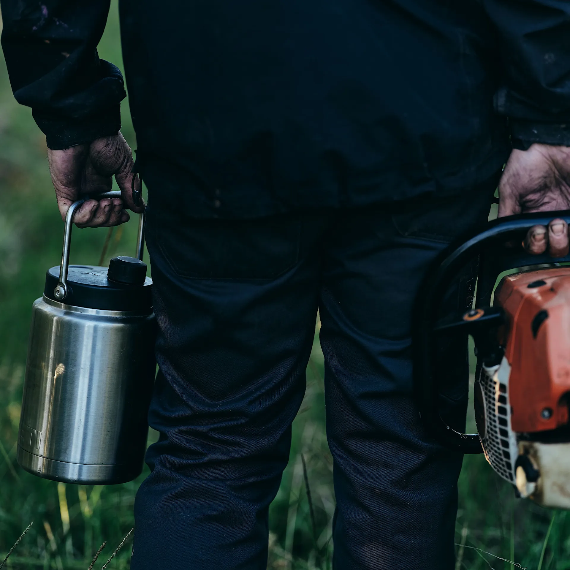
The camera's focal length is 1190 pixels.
Looking at the black screw cap, how wide is it? Give it in centimetres. Leave out the unit.
Answer: 5
Is the width of the pant leg at (379, 384) above 7 cm?
Answer: Yes.
If I drew a straight line from the stainless steel jug at (88, 370) to the black jug lid at (105, 286), how long would it be? Give it in centimetres. Leave out the unit.
Answer: 10
Would the stainless steel jug at (88, 370) go between two walls 20 cm apart?
Answer: Yes.
